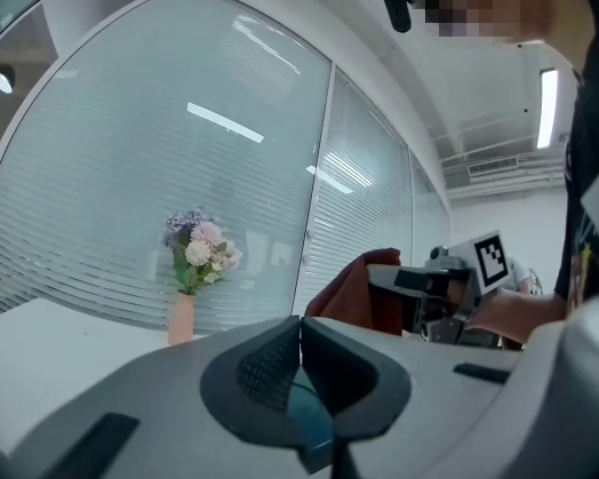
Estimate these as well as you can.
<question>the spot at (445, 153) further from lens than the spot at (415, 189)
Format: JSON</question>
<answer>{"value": true}</answer>
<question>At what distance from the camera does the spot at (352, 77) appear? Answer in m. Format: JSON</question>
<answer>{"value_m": 0.954}</answer>
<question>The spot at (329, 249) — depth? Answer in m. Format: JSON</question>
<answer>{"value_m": 0.726}</answer>
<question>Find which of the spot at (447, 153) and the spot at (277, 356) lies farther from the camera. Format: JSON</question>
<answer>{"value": "spot at (447, 153)"}</answer>
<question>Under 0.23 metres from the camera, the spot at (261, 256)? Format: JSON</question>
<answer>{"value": false}</answer>
